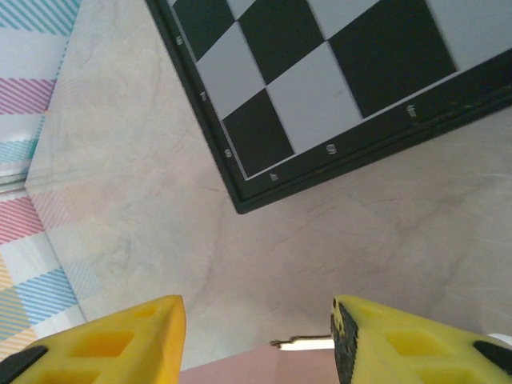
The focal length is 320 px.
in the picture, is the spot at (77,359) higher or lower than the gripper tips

lower

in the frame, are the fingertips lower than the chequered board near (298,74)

yes

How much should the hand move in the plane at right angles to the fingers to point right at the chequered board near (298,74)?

right 2.1 cm, then up 5.7 cm

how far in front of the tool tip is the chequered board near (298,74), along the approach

9.8 cm

